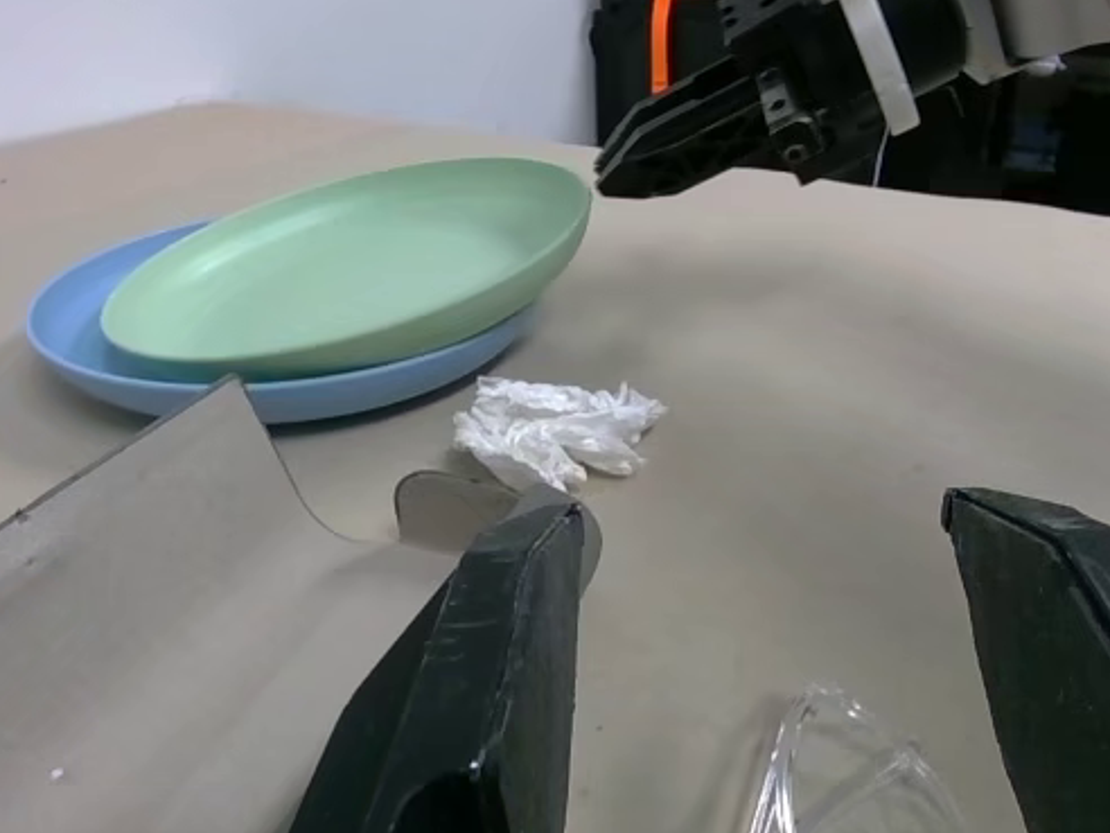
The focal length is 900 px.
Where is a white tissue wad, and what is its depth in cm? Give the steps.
Position in the image: (533, 434)
Endpoints: (456, 430), (636, 440)
Span in pixels = √((636 - 456)² + (440 - 430)²) = 180 px
Physical span ≈ 5.8 cm
Distance from the camera = focal length · physical span / span in pixels = 900 · 5.8 / 180 = 29.0 cm
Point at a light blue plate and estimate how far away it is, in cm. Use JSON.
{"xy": [62, 328], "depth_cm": 33.6}
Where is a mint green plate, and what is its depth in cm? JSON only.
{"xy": [377, 267], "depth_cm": 39.2}
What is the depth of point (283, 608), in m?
0.227
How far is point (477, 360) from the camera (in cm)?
32.8
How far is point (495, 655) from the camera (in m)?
0.067
